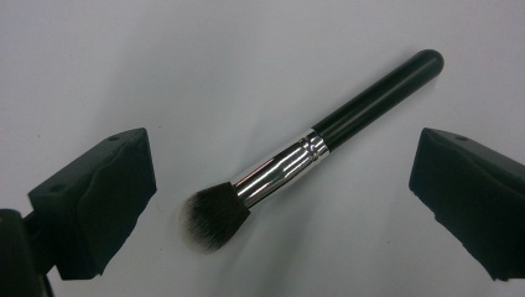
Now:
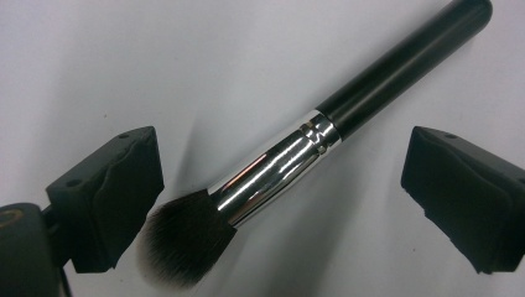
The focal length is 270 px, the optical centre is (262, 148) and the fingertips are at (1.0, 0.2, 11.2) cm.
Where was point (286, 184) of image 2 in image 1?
[287, 181]
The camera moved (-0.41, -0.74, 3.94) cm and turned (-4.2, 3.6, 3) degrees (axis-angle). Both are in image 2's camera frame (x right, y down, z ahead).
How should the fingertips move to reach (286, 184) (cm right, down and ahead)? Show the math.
Same point in image 1: (287, 181)
Lens distortion: small
With the camera's turn undone = (287, 181) rotated by (4.2, -3.6, -3) degrees = (271, 160)
Parallax in y = 160 − 184 = -24 px
Pixels from centre = 160 − 148 = 12 px
Depth = (focal length × move down − pixels from centre × move ahead) / parallax = (270 × (-0.74) − 12 × 3.94) / (-24) = (-199.8 − 47.28) / (-24) = -247.08 / (-24) = 10.3 cm
Right of the camera = (x − centre x) × depth / focal length = (286 − 262) × 10.3 / 270 = 0.9 cm
Down from the camera = (y − centre y) × depth / focal length = (184 − 148) × 10.3 / 270 = 1.4 cm
Offset = (right, down, depth) − fingertips = (0.9, 1.4, 10.3) − (1.0, 0.2, 11.2) = (-0.1, 1.2, -0.9) cm
Between the fingers? yes
